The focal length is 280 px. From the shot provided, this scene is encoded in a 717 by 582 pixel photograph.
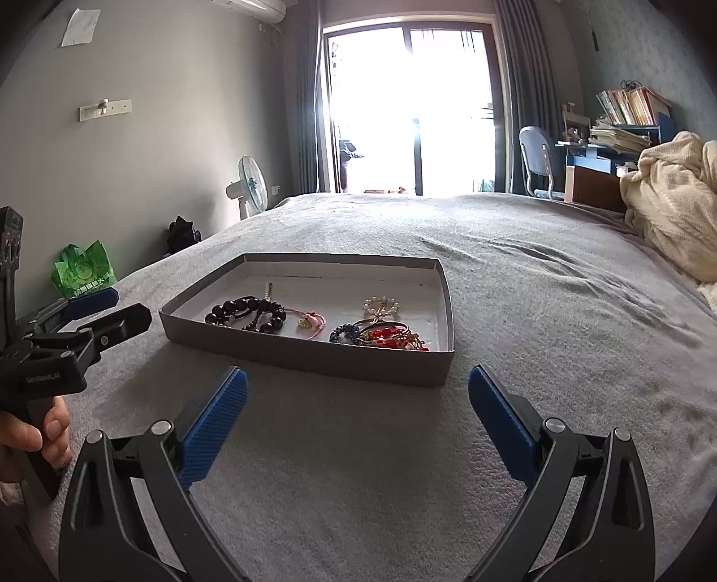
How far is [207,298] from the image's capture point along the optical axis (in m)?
0.328

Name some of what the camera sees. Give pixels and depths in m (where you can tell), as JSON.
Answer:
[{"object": "green bag", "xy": [83, 273]}, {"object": "black bead bracelet", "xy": [247, 311]}, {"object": "shallow grey cardboard tray", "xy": [314, 358], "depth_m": 0.209}, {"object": "pink cord bracelet", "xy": [312, 320]}]

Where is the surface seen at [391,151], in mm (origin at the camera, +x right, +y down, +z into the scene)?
(391, -1525, 2674)

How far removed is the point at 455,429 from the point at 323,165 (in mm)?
2640

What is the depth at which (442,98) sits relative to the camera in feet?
6.781

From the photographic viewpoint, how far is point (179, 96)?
1.140 m

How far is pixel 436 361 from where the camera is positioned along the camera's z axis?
7.33 inches

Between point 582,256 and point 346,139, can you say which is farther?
point 346,139

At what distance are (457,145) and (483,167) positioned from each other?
13.18 inches

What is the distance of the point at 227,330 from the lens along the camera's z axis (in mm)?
217

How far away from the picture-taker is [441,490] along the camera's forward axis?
0.122 meters

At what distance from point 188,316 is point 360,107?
9.917 ft

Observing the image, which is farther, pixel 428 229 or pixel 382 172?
pixel 382 172

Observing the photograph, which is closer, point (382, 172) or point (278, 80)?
point (278, 80)

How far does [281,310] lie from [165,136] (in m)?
1.667

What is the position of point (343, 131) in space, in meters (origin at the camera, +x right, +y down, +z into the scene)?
(-0.136, -1.829, 2.733)

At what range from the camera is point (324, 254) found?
37.8 centimetres

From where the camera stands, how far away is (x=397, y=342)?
24.3cm
